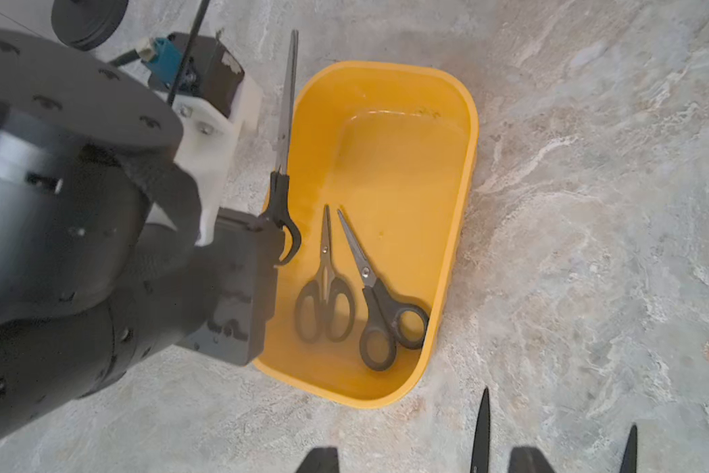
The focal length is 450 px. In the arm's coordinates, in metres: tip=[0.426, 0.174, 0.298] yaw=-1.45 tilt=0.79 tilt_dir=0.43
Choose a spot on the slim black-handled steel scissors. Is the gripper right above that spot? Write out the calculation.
Slim black-handled steel scissors: at (317, 317)
Where the gripper would land: (530, 381)
Offset right in the picture ≈ -0.191 m
Offset up in the picture ≈ 0.047 m
Picture right, in the arm's axes = (cos(yaw), sin(yaw)) = (cos(-1.45), sin(-1.45)) = (0.121, -0.993)
Picture up, in the arm's axes = (-sin(yaw), cos(yaw)) = (0.993, 0.121)
Move = offset right × picture right + offset up × picture up = -0.191 × (0.121, -0.993) + 0.047 × (0.993, 0.121) = (0.024, 0.195) m
Goal = tip + move = (0.426, 0.174) + (0.024, 0.195) = (0.450, 0.369) m
Distance to move = √(0.024² + 0.195²) = 0.196 m
Lined up (within 0.02 m)? 0.196 ≥ 0.02, so no
